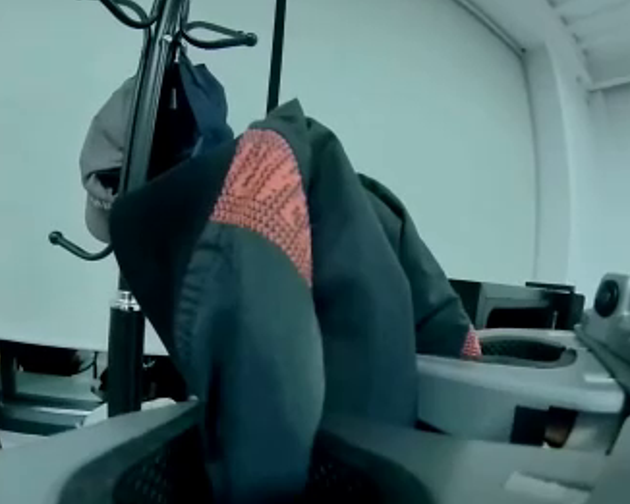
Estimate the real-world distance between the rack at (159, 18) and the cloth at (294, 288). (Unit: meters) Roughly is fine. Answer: Looks like 0.45 m.
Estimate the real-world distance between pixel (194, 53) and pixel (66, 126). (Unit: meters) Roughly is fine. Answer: Looks like 0.41 m.
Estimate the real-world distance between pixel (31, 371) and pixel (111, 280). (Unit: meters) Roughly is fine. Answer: Looks like 0.85 m.
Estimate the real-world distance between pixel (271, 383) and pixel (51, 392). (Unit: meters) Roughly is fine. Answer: Looks like 1.22 m.
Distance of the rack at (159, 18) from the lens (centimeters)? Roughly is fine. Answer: Approximately 31 cm.
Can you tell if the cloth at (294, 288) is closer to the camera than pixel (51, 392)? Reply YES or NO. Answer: YES.
